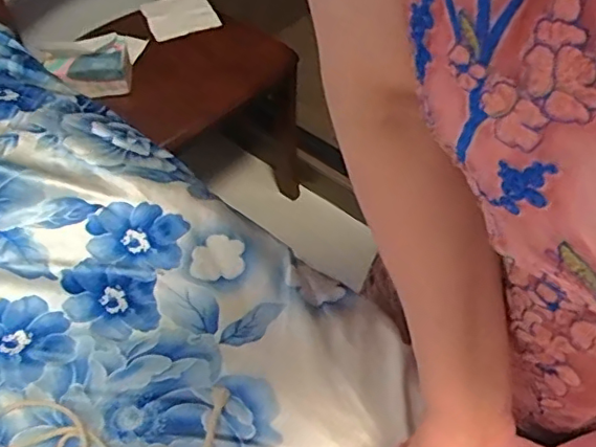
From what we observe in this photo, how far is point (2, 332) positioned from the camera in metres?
0.626

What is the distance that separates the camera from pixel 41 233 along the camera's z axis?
68.3cm

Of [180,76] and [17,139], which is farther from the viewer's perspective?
[180,76]

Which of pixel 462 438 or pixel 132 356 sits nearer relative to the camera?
pixel 462 438

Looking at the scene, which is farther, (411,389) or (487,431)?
(411,389)

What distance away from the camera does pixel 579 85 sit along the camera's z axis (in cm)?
19.5

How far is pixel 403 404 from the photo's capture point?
0.539 m

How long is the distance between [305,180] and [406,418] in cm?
103.0

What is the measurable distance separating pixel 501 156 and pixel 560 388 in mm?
225

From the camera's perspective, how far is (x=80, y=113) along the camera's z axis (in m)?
0.863

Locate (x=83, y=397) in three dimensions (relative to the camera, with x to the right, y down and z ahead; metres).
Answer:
(-0.208, 0.168, 0.571)

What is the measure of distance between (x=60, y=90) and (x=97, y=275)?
0.394 meters

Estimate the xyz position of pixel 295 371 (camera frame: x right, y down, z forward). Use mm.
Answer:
(-2, 142, 571)

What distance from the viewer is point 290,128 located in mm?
1392

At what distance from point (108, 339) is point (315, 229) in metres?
0.995

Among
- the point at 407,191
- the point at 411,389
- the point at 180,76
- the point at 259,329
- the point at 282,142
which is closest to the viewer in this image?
the point at 407,191

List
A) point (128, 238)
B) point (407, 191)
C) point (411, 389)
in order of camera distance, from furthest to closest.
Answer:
point (128, 238)
point (411, 389)
point (407, 191)

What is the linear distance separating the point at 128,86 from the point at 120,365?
2.325ft

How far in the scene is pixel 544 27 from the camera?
192 millimetres

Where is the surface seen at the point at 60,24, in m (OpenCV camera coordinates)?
(-0.530, -0.442, 1.337)

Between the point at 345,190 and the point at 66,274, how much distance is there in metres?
1.002

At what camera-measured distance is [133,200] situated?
710 mm

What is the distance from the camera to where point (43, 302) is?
650 mm
